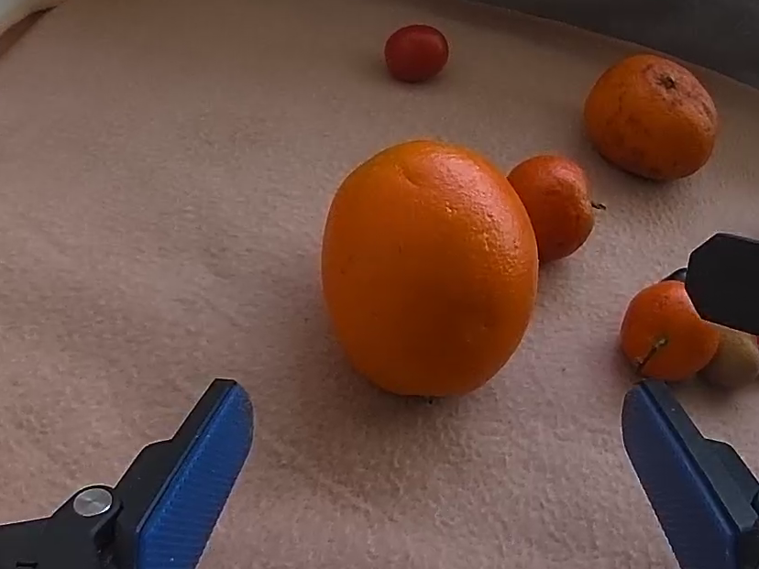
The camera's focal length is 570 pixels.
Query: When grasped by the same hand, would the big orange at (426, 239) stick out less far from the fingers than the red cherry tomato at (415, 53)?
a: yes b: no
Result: b
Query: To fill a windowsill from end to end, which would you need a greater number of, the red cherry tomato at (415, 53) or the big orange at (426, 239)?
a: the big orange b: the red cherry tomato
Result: b
